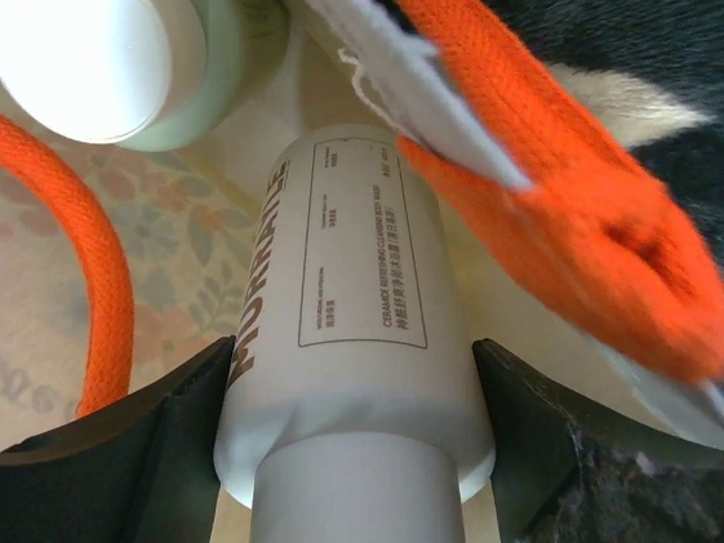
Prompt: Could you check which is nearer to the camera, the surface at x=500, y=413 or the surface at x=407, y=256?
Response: The surface at x=500, y=413

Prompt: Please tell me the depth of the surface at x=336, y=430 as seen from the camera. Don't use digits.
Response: Ten centimetres

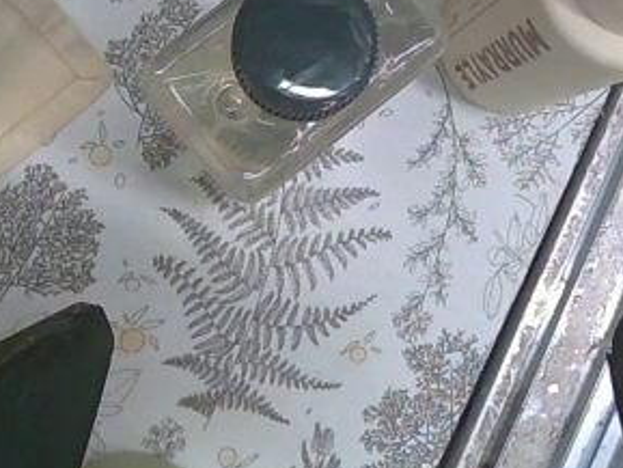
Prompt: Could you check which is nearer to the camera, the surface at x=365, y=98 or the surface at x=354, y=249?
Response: The surface at x=365, y=98

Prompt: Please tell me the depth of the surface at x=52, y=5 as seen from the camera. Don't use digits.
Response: Thirty-two centimetres

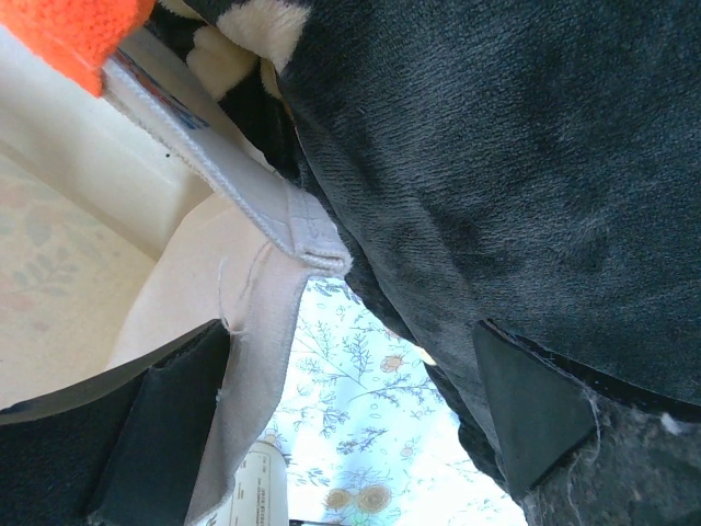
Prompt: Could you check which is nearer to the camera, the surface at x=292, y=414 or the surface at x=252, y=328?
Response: The surface at x=252, y=328

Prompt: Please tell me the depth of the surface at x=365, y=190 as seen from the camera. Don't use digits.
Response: Eighteen centimetres

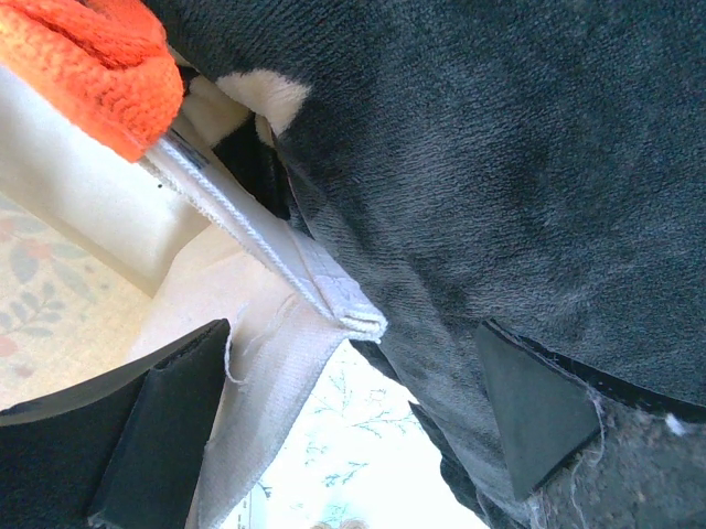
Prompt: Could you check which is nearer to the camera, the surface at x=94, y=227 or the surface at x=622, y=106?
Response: The surface at x=622, y=106

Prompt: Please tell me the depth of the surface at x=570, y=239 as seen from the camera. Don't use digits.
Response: Fourteen centimetres

